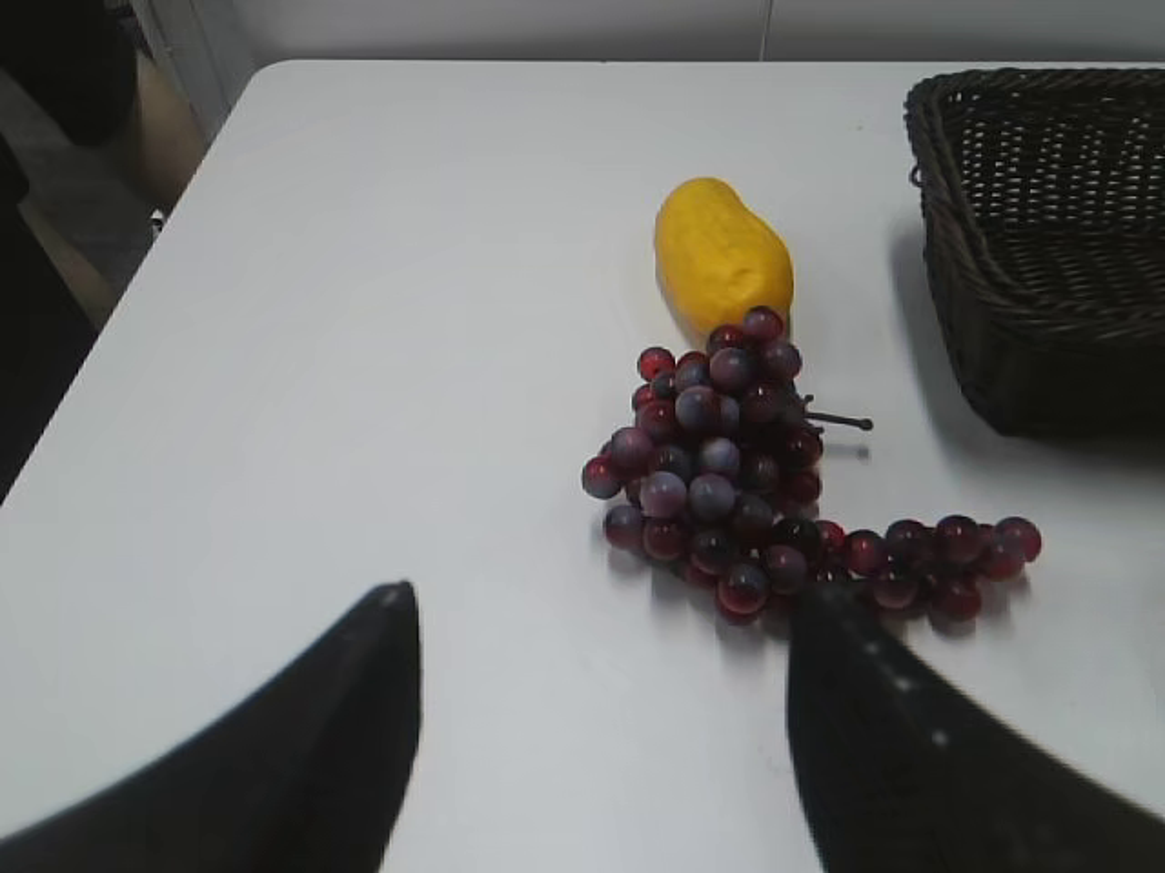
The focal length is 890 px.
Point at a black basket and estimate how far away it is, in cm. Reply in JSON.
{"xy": [1042, 162], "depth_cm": 46.7}
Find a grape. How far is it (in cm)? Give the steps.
Pixel: (665, 491)
Endpoints: (663, 471), (663, 517)
Apparent size = 517 - 471 = 46 px
True size: about 1.7 cm
Distance from the camera = focal length * true size / apparent size = 890 * 1.7 / 46 = 32.9 cm
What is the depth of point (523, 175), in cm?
55.4
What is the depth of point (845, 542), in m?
0.35
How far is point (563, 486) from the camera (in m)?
0.40
